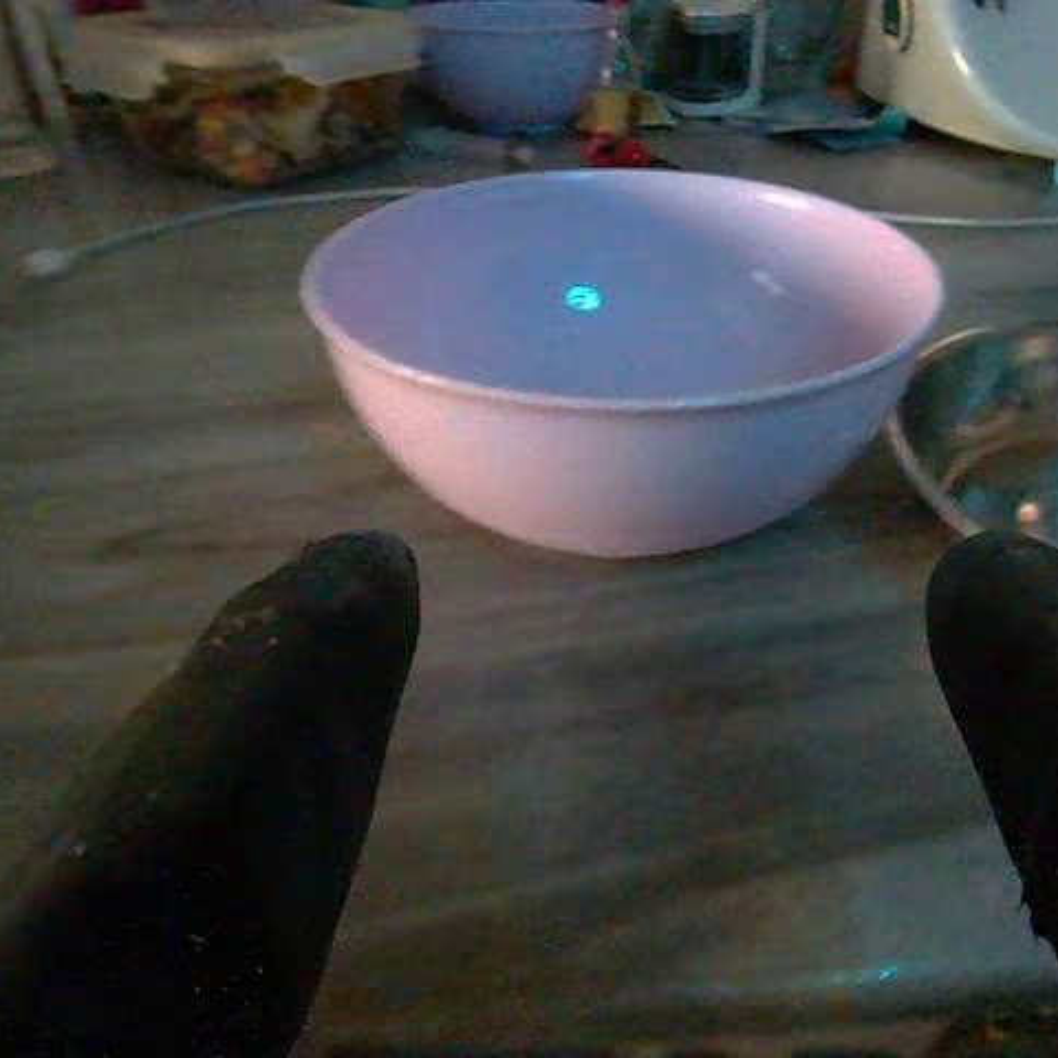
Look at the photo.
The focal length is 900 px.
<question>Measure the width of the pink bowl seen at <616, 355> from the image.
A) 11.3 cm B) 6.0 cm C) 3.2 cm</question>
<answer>A</answer>
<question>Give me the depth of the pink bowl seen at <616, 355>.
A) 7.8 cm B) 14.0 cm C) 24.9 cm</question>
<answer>C</answer>
